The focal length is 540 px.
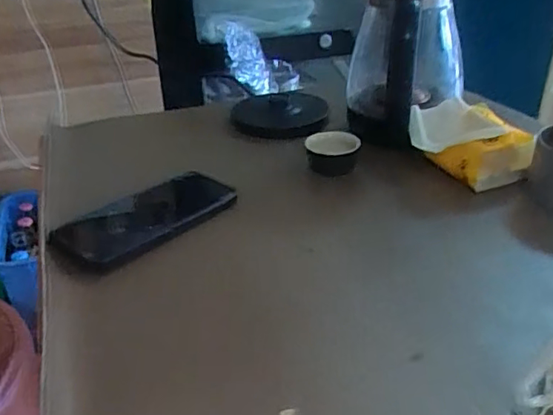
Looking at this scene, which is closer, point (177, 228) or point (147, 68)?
point (177, 228)

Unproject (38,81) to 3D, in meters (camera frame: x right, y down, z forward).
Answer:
(-0.456, -0.240, 1.041)

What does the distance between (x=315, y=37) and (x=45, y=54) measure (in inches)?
28.78

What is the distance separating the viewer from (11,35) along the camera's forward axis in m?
0.97

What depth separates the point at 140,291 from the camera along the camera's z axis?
0.45 m

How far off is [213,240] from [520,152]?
315 mm

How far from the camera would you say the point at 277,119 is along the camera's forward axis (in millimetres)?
709

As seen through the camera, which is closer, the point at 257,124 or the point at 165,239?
the point at 165,239

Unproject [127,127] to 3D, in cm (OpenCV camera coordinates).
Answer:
(-19.2, -10.2, 69.9)

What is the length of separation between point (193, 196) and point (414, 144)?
0.24 meters

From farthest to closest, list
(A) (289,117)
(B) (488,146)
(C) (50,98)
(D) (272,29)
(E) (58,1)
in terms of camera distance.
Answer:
(D) (272,29) > (C) (50,98) > (E) (58,1) > (A) (289,117) > (B) (488,146)

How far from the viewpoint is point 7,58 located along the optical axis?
1.02m

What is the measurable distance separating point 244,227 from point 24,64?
0.74 m

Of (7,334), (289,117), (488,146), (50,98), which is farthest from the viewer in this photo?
(50,98)

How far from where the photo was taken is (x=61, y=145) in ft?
2.43

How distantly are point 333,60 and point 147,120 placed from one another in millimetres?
801

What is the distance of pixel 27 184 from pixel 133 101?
277 mm

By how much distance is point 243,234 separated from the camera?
489 millimetres

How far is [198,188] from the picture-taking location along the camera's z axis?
1.781 ft

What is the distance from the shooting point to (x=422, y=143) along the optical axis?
0.57 m

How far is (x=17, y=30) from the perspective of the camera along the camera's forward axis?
95.8 centimetres

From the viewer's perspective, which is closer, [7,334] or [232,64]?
[7,334]

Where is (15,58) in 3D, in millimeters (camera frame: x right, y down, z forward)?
(-486, -279, 1016)
